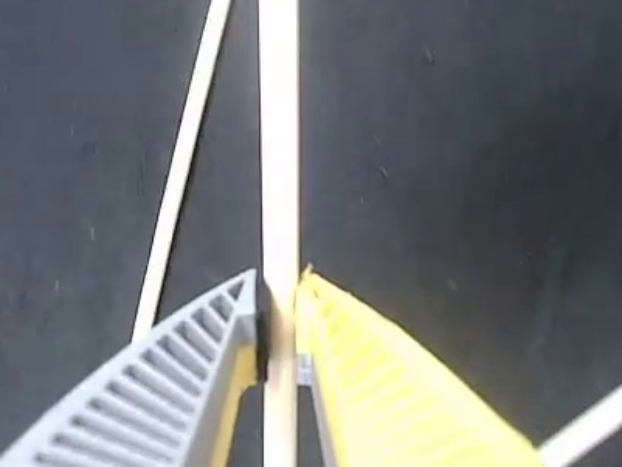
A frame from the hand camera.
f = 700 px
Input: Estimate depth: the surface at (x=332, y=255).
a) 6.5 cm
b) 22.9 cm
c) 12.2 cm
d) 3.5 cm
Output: b) 22.9 cm
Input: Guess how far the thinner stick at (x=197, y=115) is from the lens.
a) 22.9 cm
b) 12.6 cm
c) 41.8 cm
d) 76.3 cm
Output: a) 22.9 cm
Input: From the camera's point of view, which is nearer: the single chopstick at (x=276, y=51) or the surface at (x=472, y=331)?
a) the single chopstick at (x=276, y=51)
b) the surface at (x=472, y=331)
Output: a) the single chopstick at (x=276, y=51)
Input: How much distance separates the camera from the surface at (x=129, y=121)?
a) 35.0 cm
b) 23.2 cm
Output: b) 23.2 cm
